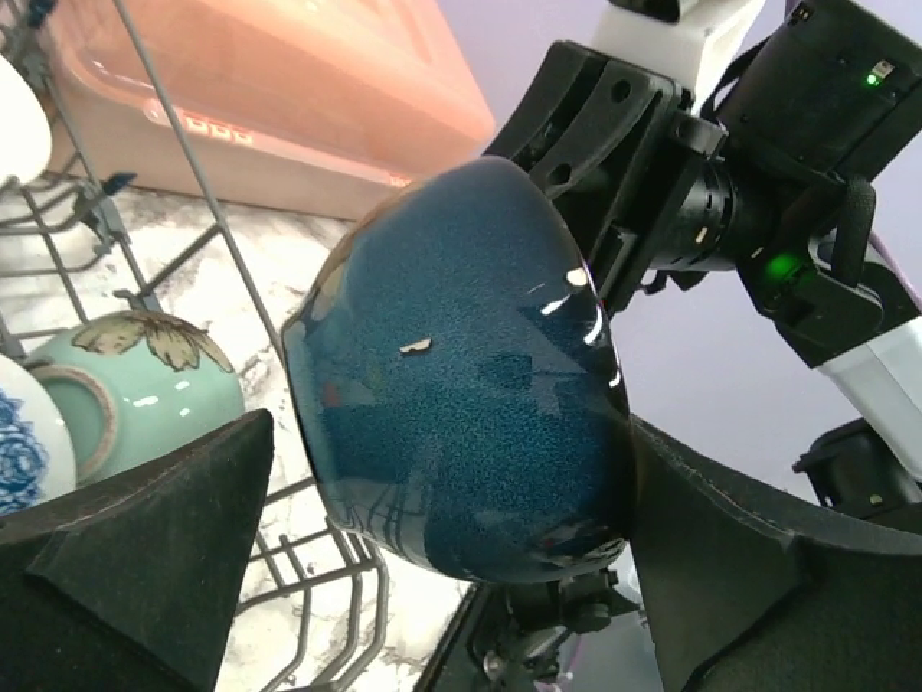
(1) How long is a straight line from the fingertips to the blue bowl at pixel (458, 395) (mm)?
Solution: 38mm.
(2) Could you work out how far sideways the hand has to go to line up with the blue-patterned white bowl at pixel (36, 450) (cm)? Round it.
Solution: Left by 16cm.
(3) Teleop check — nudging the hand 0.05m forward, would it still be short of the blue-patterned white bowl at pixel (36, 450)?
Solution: No.
